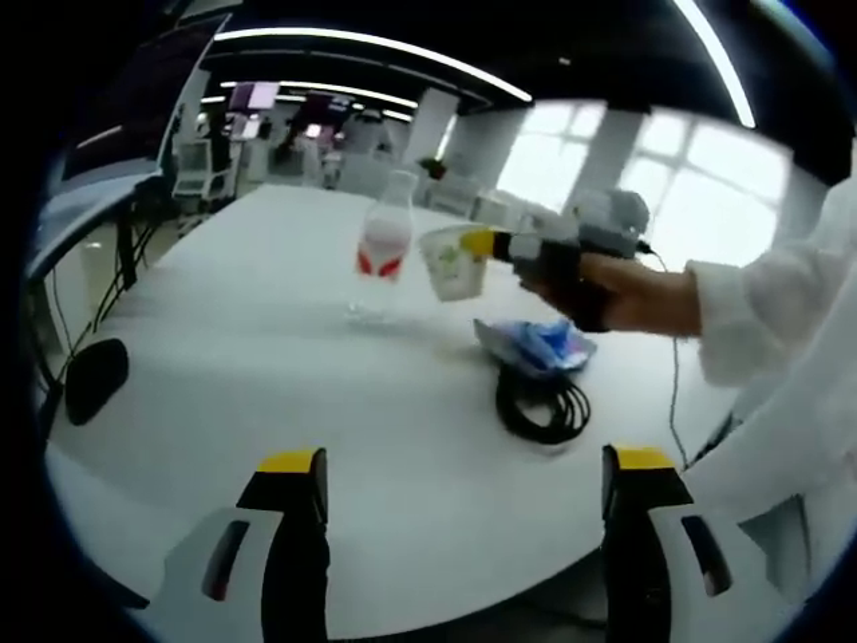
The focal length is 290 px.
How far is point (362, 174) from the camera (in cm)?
123.0
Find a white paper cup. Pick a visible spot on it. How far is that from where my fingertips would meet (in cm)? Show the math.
Where the fingertips would meet: pixel (449, 439), depth ~ 12.4 cm
White paper cup: pixel (457, 271), depth ~ 32.3 cm
Ahead = object depth - fingertip depth = 32.3 - 12.4 = 19.9 cm
Right of the fingertips ~ 0.5 cm
Down from the fingertips ~ -11.7 cm
Total distance = sqrt(ahead**2 + right**2 + down**2) = sqrt(19.9**2 + 0.5**2 + (-11.7)**2) = 23.1 cm
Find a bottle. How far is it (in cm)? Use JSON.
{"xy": [388, 224], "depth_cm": 26.8}
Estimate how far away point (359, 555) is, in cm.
12.6
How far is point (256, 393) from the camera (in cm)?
19.2
